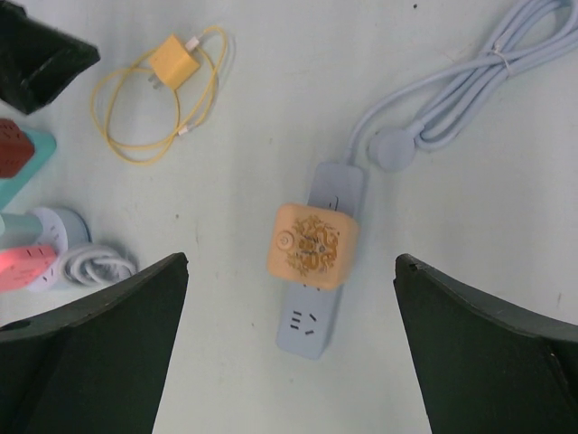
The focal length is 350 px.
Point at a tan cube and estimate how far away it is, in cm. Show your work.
Pixel: (313, 241)
Edges: (305, 284), (321, 209)
Span in pixels = √((321 − 305)² + (284 − 209)²) = 77 px
True span ≈ 5.5 cm
Distance = focal length × true span ÷ span in pixels = 350 × 5.5 ÷ 77 = 25.0 cm
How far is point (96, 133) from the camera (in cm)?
43.6
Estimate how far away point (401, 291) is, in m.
0.14
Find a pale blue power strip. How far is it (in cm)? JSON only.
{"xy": [42, 140], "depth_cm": 43.9}
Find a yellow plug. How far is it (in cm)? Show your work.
Pixel: (173, 63)
Edges: (159, 47), (189, 76)
Span in pixels = √((189 − 159)² + (76 − 47)²) = 42 px
True span ≈ 4.3 cm
Distance = focal length × true span ÷ span in pixels = 350 × 4.3 ÷ 42 = 35.8 cm
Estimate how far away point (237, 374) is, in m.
0.36
